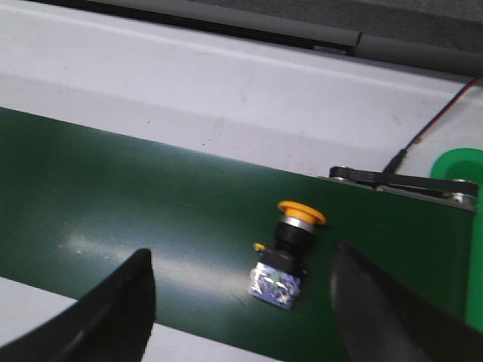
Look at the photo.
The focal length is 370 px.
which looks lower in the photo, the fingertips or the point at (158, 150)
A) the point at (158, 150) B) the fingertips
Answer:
B)
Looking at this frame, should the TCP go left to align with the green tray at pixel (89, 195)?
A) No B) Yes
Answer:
B)
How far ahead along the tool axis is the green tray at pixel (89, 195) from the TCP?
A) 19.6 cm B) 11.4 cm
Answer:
A)
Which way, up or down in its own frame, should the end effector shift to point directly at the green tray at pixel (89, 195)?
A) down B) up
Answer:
A)
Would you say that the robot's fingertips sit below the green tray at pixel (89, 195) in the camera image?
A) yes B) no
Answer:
A)
